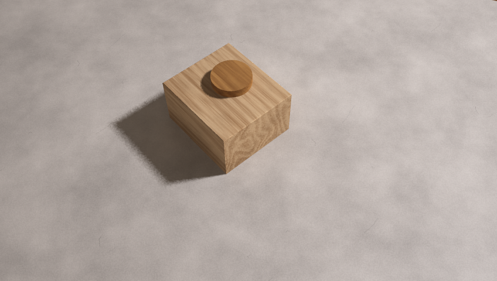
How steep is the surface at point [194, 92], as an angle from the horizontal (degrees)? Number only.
0
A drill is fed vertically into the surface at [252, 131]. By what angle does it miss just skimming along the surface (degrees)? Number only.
0
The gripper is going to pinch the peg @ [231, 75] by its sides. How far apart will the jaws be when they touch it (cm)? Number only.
3.2
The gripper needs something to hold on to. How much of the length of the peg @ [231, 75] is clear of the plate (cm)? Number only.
0.7
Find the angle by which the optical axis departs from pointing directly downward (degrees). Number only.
36
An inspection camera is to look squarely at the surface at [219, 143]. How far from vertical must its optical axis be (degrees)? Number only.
90
